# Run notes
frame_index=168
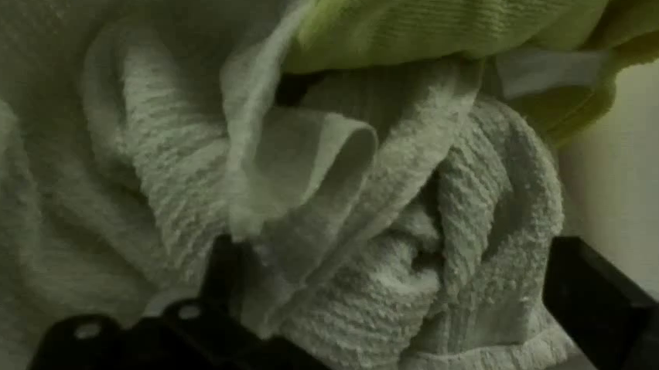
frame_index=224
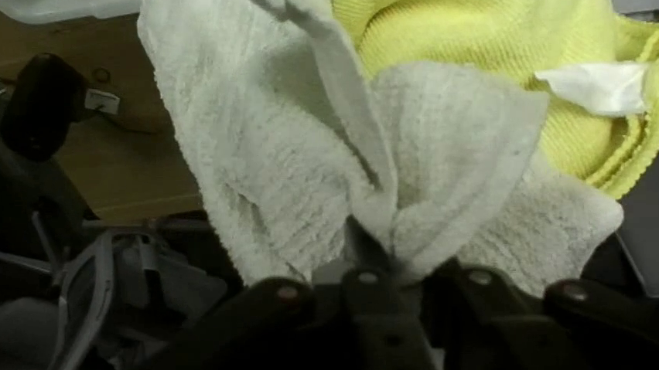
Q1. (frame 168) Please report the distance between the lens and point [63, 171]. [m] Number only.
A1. 0.179

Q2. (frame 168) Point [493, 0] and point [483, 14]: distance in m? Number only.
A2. 0.004

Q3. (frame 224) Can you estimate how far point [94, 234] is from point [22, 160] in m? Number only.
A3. 0.478

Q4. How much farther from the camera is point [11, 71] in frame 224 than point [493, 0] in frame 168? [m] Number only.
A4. 0.868

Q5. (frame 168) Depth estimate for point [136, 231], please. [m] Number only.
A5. 0.174

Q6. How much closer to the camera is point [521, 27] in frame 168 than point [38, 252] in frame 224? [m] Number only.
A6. 2.453

